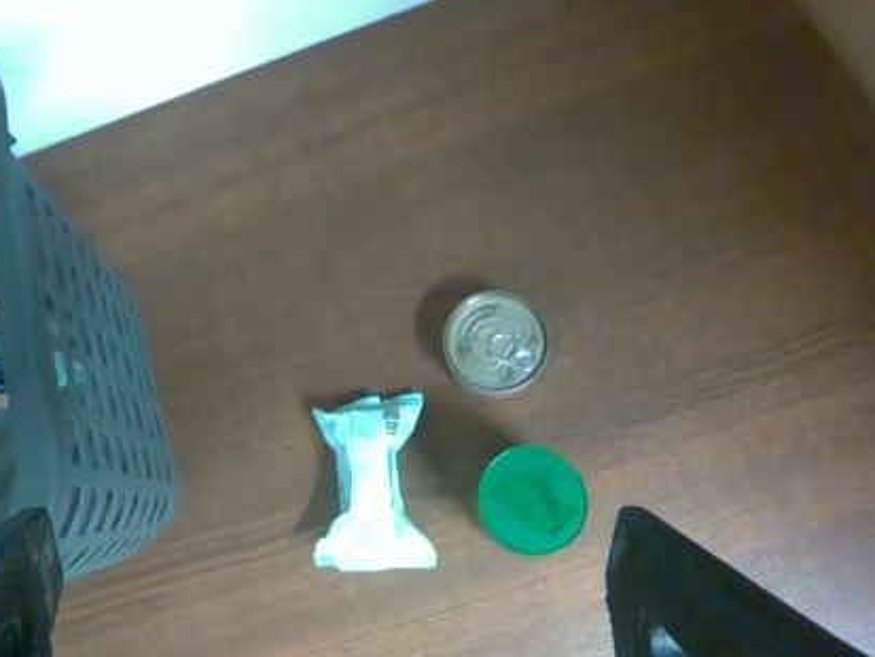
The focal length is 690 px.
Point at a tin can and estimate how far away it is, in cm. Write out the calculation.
Pixel: (496, 346)
Opposite edges: (443, 343), (547, 343)
Span in the image = 547 - 443 = 104 px
Physical span ≈ 7.4 cm
Depth = focal length × physical span / span in the image = 690 × 7.4 / 104 = 49.1 cm
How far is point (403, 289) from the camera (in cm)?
55.8
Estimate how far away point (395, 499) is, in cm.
47.5
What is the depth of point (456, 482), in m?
0.505
